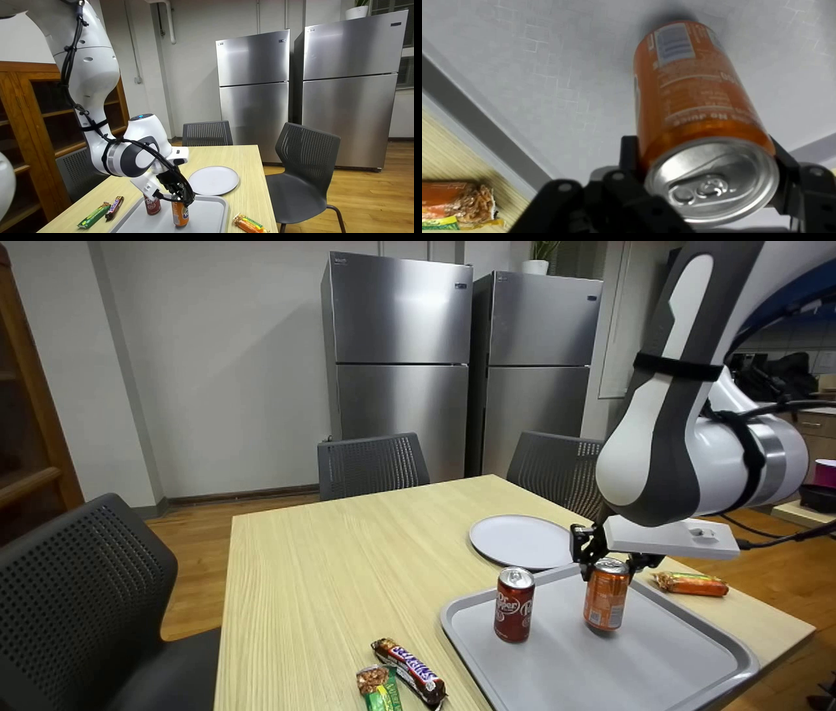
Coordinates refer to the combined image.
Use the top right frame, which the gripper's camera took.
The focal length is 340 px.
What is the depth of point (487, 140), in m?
0.257
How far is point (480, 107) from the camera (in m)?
0.253
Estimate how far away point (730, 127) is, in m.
0.119
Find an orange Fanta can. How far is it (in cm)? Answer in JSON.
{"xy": [696, 79], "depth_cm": 14.1}
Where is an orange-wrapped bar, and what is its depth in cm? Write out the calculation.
Position in the image: (422, 205)
Edge pixels: (422, 180), (423, 229)
Apparent span = √((423 - 422)² + (229 - 180)²) = 49 px
Actual span ≈ 4.2 cm
Depth = focal length × actual span / apparent span = 340 × 4.2 / 49 = 29.1 cm
